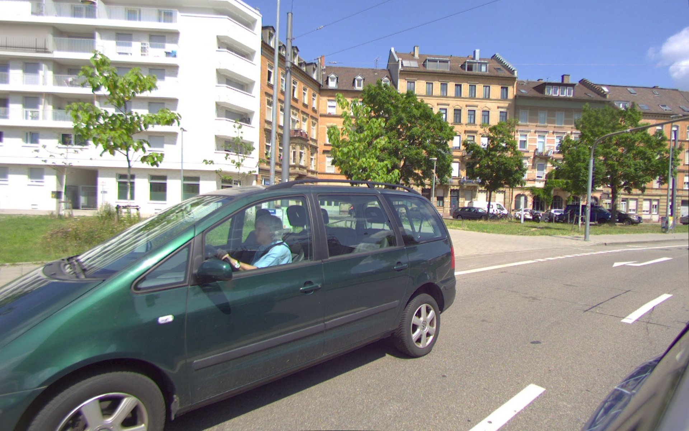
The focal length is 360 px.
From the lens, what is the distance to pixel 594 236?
20.5 metres

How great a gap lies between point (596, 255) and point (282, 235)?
13.5 metres

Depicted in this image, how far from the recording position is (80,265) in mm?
2585

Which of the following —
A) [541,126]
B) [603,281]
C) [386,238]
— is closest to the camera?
[386,238]

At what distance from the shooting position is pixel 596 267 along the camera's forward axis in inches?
392

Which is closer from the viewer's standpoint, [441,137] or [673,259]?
[673,259]

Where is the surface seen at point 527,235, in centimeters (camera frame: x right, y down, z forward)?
(1017, 128, 1934)

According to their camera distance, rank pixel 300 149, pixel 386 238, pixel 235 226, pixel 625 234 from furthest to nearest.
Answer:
pixel 300 149 → pixel 625 234 → pixel 386 238 → pixel 235 226

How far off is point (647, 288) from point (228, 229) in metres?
8.50

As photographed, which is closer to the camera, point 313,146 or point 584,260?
point 584,260

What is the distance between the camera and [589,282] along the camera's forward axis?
7.70 m

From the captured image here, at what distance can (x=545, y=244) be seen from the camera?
16.3 meters

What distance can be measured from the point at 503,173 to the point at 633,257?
18.8 meters

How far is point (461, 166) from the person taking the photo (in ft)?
156

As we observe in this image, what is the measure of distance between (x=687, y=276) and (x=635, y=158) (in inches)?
1069

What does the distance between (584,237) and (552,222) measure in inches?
589

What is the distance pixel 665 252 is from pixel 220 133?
97.3 ft

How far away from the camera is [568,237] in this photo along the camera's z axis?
64.0 feet

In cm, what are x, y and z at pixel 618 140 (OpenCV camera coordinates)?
(2597, -636, 3326)

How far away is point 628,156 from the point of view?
29569mm

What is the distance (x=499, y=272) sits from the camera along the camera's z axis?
896cm

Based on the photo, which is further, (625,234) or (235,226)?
(625,234)

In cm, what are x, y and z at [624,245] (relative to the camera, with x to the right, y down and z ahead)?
(1390, 159, 1741)
